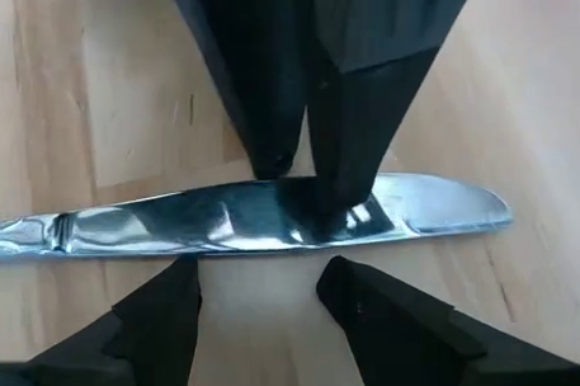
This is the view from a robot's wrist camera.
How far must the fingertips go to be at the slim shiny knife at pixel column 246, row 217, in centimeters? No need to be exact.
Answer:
~2 centimeters
